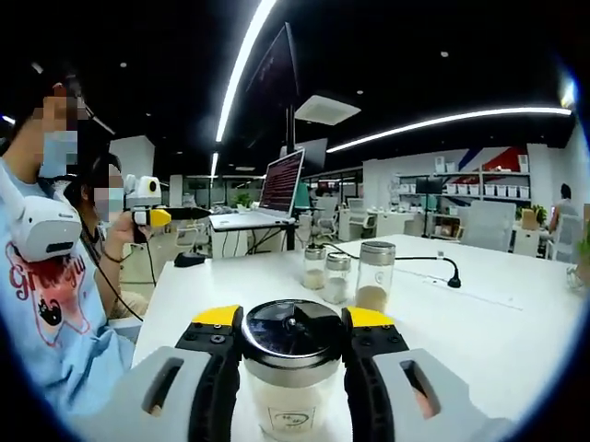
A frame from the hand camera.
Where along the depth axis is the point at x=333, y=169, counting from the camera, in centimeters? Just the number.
541.7
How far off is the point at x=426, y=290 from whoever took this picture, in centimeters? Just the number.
34.1
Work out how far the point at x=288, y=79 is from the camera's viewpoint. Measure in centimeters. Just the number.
49.8
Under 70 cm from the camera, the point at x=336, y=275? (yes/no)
yes
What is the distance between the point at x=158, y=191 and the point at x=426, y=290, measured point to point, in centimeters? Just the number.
62.5
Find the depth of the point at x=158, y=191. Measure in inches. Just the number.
13.3
